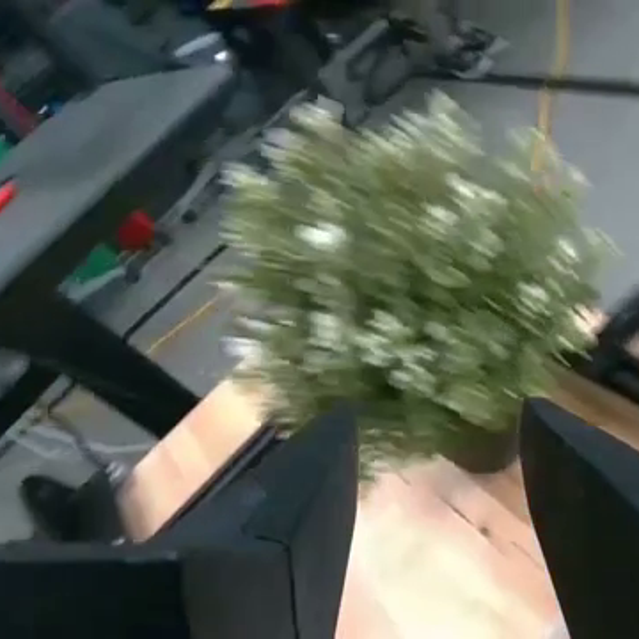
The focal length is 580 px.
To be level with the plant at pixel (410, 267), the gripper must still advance 11.3 centimeters.
